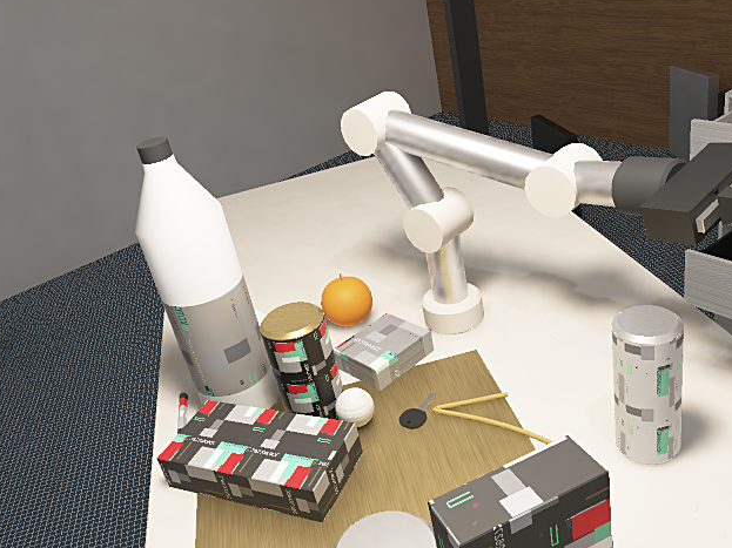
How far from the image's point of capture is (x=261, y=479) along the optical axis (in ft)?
2.079

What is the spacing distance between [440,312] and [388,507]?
0.874ft

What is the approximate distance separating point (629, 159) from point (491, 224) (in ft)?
1.433

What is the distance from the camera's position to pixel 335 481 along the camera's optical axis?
2.119ft

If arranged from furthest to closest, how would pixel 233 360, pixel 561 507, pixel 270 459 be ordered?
pixel 233 360 → pixel 270 459 → pixel 561 507

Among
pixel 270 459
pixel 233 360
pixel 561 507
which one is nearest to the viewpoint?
pixel 561 507

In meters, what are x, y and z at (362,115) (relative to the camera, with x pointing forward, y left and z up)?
(0.767, 0.004, 0.170)

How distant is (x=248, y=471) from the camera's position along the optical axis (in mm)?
646

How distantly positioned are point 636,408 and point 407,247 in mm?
523

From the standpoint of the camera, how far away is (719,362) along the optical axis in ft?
2.352

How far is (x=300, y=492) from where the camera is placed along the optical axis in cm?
61.8

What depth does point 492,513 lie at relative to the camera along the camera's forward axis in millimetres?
385

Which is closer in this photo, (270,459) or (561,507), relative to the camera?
(561,507)

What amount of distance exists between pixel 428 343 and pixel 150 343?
2.121m

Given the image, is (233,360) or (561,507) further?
(233,360)

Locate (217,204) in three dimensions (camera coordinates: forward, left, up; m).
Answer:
(0.700, 0.147, 0.069)

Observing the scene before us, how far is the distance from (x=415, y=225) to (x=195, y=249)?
25.0 centimetres

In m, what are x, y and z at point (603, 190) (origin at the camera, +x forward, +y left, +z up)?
(0.655, -0.215, 0.076)

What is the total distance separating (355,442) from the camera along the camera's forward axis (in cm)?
68.0

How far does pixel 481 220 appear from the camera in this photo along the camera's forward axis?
1.097m

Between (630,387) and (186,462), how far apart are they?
0.405 m

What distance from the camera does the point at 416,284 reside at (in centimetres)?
96.4
